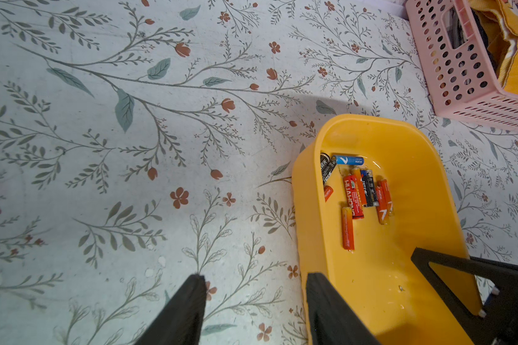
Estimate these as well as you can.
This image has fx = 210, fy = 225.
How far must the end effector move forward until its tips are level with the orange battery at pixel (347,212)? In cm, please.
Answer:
12.1
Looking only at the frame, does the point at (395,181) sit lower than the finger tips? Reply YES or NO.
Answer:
NO
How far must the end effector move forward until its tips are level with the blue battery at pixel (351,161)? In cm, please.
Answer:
16.1
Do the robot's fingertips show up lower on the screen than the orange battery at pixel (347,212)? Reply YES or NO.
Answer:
YES
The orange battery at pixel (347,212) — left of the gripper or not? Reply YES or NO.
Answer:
NO
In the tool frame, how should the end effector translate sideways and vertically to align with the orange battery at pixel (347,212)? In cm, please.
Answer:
9.4 right, 5.9 down
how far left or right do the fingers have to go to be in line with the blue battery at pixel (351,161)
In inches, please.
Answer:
4.2 right
